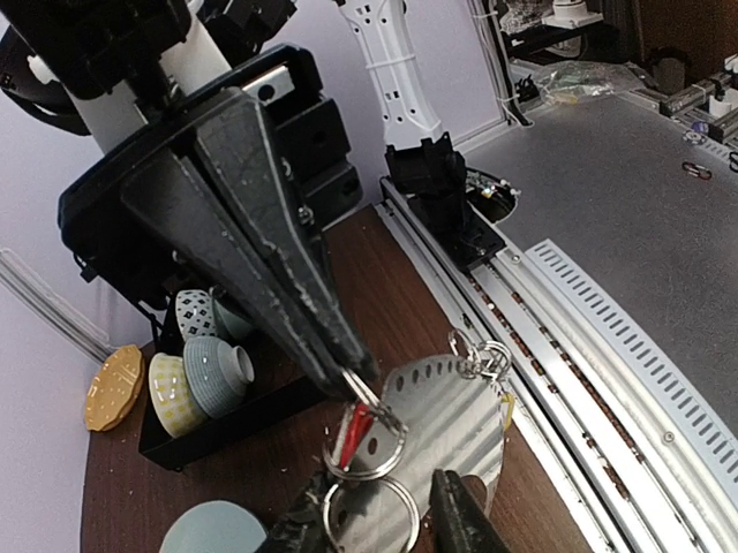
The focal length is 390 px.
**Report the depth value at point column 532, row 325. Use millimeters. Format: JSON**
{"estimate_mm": 396}

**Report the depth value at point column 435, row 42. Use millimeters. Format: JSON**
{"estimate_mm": 568}

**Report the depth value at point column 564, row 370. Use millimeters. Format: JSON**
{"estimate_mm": 348}

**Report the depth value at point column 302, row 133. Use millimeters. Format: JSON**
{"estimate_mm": 125}

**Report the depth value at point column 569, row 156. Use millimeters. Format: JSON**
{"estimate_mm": 548}

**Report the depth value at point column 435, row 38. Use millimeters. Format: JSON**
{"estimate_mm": 565}

